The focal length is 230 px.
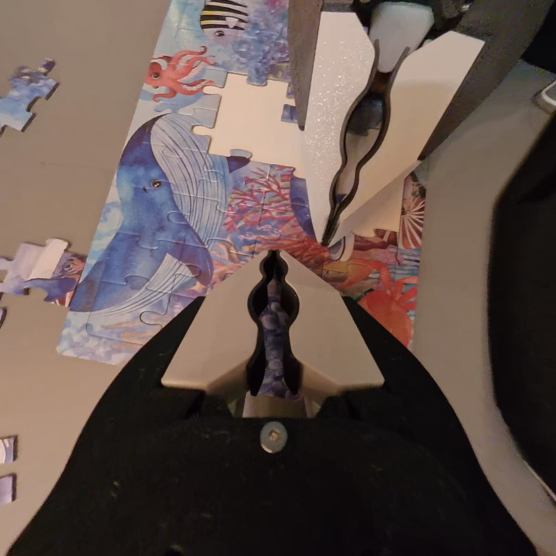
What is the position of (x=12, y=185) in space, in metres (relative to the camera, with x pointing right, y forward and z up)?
(-0.186, 0.164, 0.065)

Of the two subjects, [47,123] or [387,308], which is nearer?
[387,308]

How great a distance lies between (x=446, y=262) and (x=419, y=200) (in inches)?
1.80

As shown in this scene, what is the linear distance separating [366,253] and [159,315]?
14.1 centimetres

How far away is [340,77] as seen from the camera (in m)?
0.100

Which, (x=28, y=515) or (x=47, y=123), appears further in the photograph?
(x=47, y=123)

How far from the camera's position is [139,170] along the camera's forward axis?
6.50 inches

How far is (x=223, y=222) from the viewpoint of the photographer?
0.522 feet

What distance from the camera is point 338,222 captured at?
0.429ft

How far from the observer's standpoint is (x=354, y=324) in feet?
0.276

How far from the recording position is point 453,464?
0.049 meters

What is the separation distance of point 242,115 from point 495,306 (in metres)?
0.215

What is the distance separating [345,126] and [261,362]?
11.1 centimetres

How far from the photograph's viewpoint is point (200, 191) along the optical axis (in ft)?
0.534

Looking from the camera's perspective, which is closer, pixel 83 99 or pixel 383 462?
pixel 383 462

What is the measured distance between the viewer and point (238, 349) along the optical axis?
0.245 feet

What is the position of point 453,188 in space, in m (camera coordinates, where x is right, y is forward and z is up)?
(0.122, 0.163, 0.062)

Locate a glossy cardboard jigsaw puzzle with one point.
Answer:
[168,228]
